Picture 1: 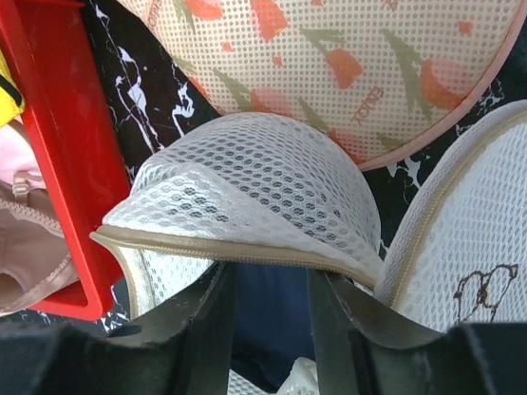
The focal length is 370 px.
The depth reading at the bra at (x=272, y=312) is nineteen centimetres.
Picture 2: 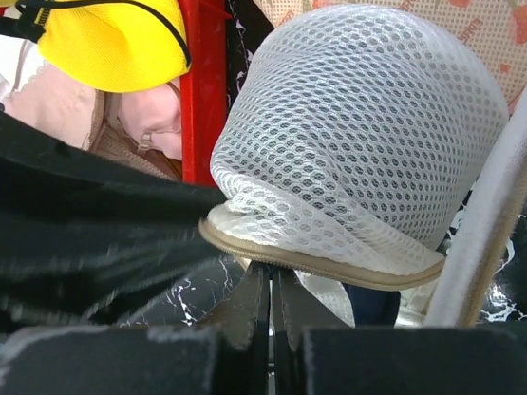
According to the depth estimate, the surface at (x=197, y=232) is sixteen centimetres from the camera.
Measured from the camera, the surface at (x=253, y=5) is thirty-six centimetres away.
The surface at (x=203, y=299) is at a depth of forty-four centimetres.
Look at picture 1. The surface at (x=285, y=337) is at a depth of eighteen centimetres.
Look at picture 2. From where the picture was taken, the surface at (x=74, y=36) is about thirty-three centimetres away.
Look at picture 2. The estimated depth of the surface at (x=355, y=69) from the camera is fourteen centimetres.
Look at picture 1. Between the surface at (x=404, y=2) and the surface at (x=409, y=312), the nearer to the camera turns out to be the surface at (x=409, y=312).
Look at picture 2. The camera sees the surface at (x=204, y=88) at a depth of thirty-four centimetres.
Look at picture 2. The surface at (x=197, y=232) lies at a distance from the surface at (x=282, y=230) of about five centimetres.
